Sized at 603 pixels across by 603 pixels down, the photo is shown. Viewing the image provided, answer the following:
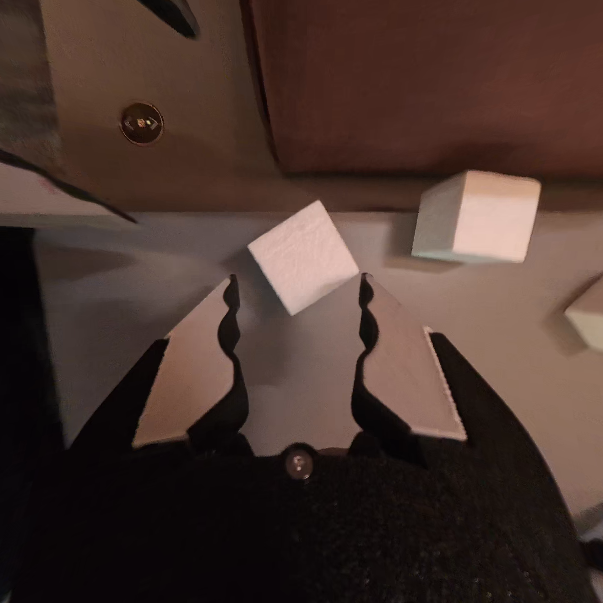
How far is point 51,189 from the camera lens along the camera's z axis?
7.7cm

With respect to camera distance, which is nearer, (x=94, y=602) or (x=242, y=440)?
(x=94, y=602)

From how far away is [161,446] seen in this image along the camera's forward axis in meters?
0.058

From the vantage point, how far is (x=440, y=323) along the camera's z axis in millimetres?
214

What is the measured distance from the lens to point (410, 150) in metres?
0.165

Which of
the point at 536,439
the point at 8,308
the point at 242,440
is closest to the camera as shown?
the point at 242,440

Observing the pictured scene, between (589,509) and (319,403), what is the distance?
308mm

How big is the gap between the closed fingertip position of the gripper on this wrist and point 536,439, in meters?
0.281

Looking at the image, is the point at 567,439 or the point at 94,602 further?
the point at 567,439

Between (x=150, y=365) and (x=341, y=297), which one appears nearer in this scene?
(x=150, y=365)

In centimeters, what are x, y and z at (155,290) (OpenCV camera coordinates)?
(-11.0, -0.9, 19.0)

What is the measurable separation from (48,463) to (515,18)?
0.342 meters

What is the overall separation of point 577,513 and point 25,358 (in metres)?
0.509

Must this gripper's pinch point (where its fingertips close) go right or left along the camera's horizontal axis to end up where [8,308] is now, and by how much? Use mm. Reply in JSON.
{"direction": "left", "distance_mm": 198}

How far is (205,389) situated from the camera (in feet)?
0.232

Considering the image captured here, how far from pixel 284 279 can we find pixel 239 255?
0.061 meters

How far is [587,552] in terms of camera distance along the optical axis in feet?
0.754

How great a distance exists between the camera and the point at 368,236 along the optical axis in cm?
19.9

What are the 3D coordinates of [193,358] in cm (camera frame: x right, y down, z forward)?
(-3.5, 1.8, 8.1)

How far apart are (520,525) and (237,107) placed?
27.8 cm

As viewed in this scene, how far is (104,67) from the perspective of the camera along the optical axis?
19.9cm

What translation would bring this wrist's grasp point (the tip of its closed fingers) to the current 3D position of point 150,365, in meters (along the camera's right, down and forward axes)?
(-0.046, 0.034, -0.074)

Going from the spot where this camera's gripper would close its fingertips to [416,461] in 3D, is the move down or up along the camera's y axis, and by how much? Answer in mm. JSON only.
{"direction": "down", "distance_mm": 52}

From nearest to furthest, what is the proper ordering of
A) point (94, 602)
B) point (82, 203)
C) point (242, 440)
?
point (94, 602) < point (242, 440) < point (82, 203)

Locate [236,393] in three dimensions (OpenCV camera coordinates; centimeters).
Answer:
(-1.8, 2.6, 7.1)

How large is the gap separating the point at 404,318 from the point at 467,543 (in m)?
0.068

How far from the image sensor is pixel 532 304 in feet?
0.719
